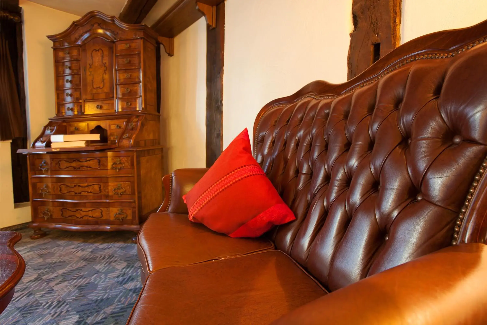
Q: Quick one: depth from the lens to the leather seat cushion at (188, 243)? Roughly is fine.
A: It's 1.4 m away.
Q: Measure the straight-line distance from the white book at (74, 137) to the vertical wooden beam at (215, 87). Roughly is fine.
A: roughly 1.1 m
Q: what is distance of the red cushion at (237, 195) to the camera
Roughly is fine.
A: Around 1.4 m.
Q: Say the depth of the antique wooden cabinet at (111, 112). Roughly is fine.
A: About 2.7 m from the camera.
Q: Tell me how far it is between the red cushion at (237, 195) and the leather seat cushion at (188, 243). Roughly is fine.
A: It's about 0.3 m.
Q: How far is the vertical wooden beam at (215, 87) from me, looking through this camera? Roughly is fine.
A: The camera is 2.6 m from the vertical wooden beam at (215, 87).
